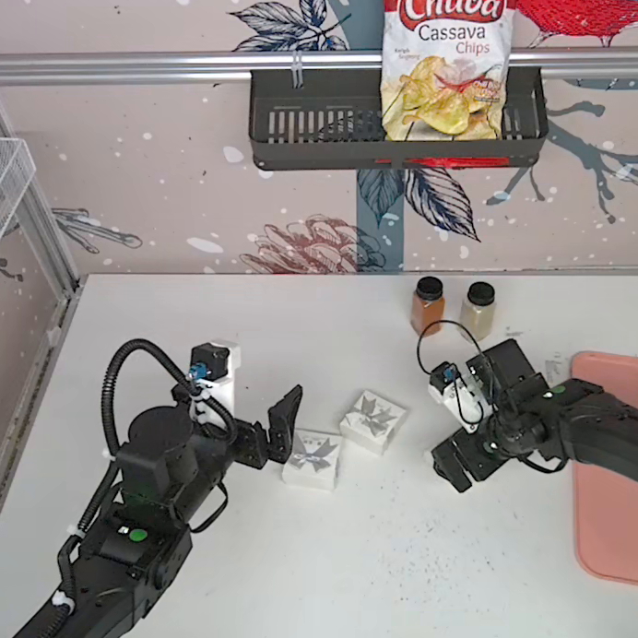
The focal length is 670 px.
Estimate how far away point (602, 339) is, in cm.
114.8
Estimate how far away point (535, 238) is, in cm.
121.8
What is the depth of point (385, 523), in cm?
93.1
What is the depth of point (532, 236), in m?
1.218
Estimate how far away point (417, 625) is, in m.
0.855
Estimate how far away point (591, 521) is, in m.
0.910
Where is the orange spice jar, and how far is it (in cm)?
(428, 300), 108.1 cm
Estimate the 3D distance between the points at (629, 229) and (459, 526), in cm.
64.1
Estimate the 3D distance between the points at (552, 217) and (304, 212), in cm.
44.1
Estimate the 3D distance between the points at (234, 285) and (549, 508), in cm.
67.6
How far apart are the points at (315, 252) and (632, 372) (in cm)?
58.3
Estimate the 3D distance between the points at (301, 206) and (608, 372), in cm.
58.2
